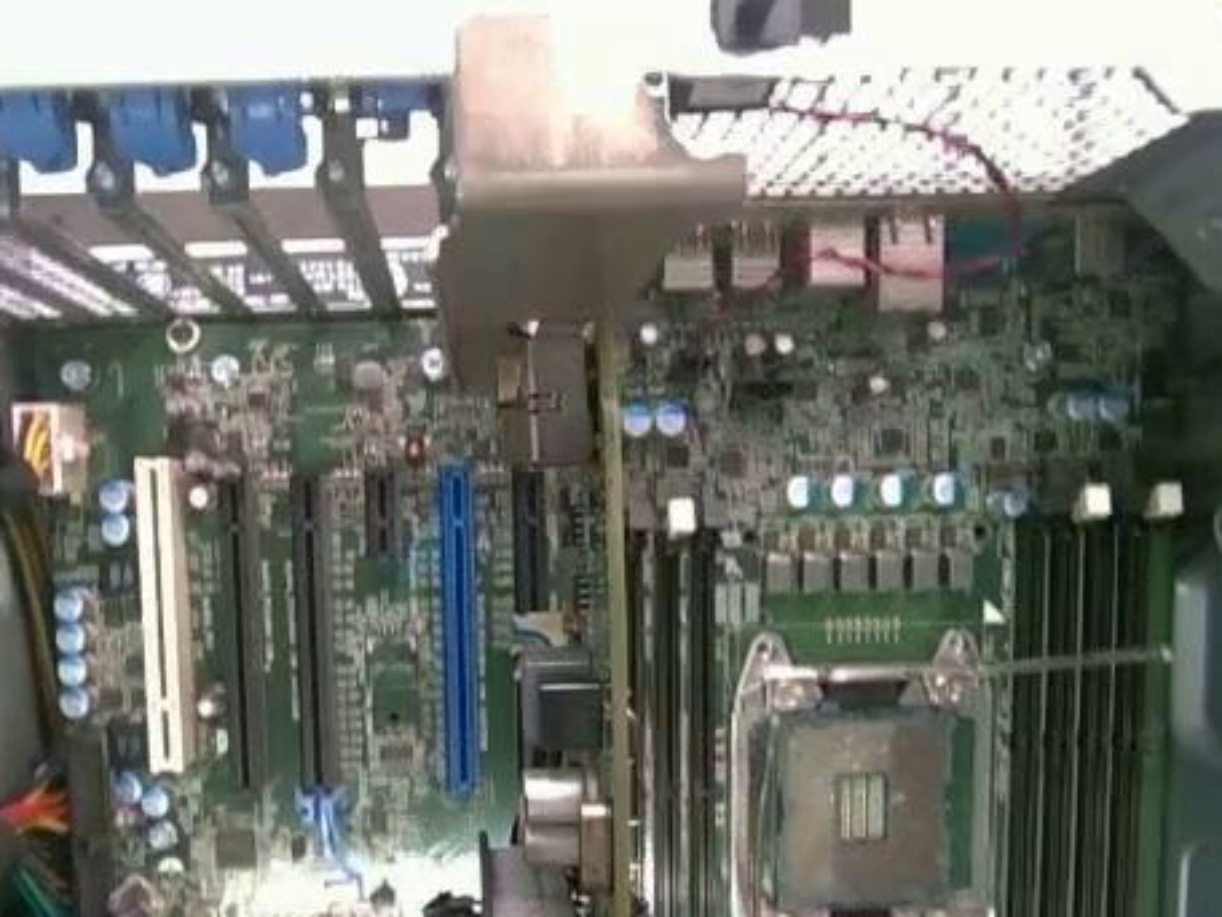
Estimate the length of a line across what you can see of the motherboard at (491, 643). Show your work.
True size ~ 31.6 cm
Edge pixels: (57, 628), (1161, 668)
Size in the image = sqrt((1161 - 57)**2 + (668 - 628)**2) = 1105 px
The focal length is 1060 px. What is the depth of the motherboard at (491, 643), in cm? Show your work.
Distance from the camera = focal length * true size / size in the image = 1060 * 31.6 / 1105 = 30.3 cm
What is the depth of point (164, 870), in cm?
30.5
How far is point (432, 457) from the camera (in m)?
0.30
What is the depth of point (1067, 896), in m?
0.31
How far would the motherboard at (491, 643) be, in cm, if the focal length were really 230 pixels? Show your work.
Distance from the camera = focal length * true size / size in the image = 230 * 31.6 / 1105 = 6.6 cm
